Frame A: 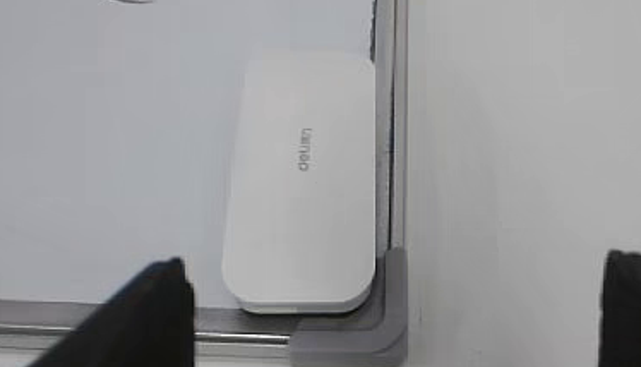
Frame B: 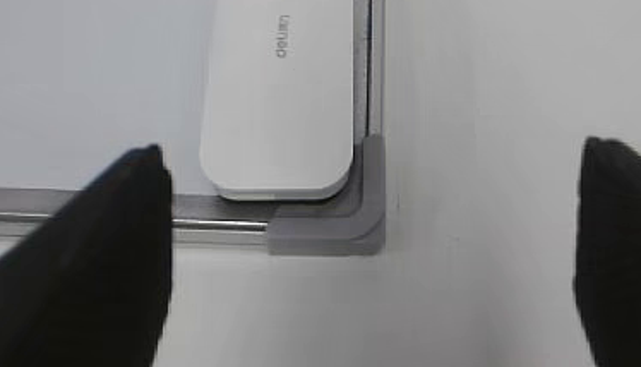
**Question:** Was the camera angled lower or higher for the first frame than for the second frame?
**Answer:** Higher.

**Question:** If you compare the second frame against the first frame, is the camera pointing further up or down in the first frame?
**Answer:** Up.

